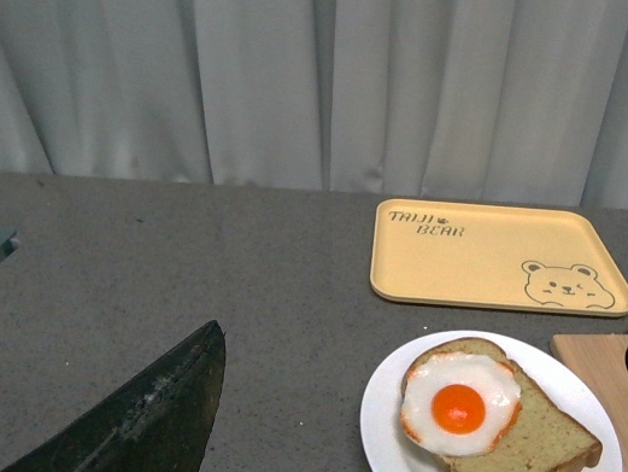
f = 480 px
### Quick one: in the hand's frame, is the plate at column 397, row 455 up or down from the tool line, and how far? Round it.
0.24 m down.

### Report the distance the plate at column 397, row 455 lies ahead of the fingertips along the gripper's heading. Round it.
0.16 m.

